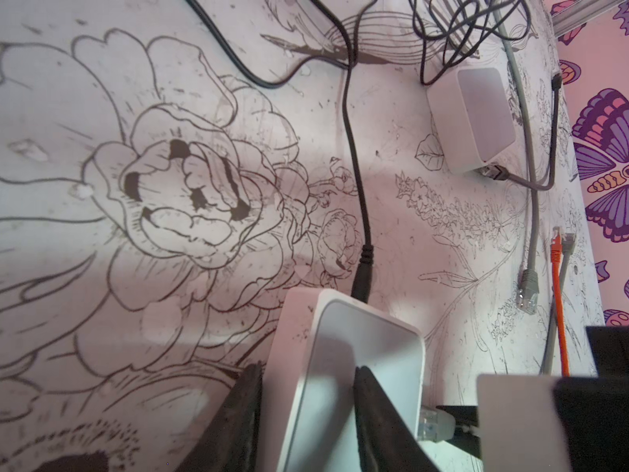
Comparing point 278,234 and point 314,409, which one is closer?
point 314,409

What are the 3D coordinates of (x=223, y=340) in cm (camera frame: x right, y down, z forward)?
(-3.2, 3.4, 9.3)

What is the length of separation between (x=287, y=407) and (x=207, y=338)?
0.110 feet

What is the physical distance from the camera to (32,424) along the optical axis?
64 millimetres

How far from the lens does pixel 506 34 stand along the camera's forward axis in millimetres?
353

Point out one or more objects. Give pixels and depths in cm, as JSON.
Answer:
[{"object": "white switch", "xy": [354, 334], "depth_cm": 9.9}, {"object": "white box", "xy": [473, 122], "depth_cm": 19.3}]

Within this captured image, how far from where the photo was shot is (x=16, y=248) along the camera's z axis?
6.5cm

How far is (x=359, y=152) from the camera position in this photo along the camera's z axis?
0.15 metres

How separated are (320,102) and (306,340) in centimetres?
10.6

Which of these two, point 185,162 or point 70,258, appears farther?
point 185,162

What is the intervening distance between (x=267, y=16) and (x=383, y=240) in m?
0.12

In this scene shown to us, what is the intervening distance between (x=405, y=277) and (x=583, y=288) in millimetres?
490

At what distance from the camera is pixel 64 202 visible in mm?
71

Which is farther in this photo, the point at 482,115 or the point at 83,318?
the point at 482,115

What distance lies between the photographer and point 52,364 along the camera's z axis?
0.219ft

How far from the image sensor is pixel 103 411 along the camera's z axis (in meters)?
0.07

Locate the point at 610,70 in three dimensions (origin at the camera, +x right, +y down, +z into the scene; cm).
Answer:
(60.8, -31.6, 55.5)

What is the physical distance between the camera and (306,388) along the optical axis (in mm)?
85
